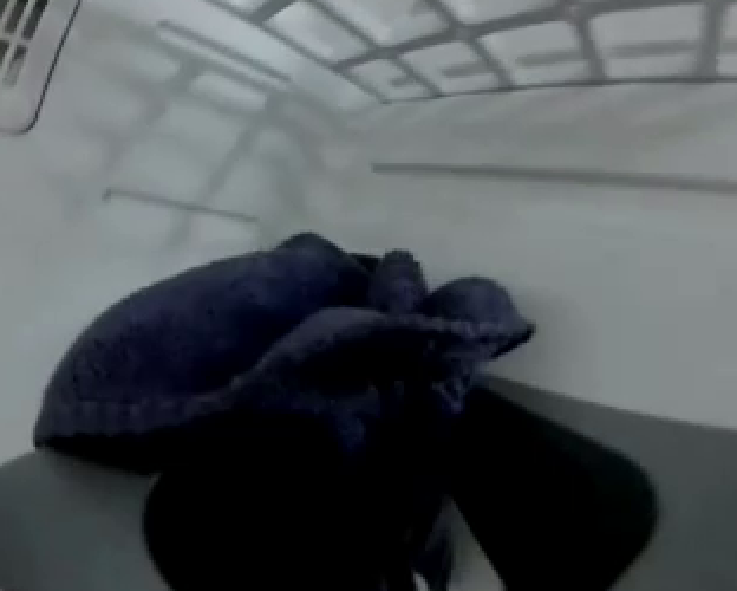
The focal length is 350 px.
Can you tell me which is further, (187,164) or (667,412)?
(187,164)

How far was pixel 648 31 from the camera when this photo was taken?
61 millimetres

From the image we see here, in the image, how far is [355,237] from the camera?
0.125 meters

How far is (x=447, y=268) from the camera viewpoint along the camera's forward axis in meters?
0.101

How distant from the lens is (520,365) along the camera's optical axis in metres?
0.098

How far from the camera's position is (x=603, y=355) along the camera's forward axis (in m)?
0.076

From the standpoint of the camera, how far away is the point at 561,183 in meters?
0.080

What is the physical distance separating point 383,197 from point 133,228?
0.263ft

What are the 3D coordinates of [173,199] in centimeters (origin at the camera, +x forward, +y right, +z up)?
(10.1, -6.1, 2.7)

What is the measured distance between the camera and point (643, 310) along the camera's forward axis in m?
0.070

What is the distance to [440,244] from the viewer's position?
10.3 cm

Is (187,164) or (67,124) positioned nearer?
(67,124)

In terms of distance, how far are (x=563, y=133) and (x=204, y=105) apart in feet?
0.353

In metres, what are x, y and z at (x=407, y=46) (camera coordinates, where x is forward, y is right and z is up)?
(0.084, 0.011, 0.069)

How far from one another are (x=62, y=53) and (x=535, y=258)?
138 millimetres

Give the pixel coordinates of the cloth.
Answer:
(282,348)

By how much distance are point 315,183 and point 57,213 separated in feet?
0.285
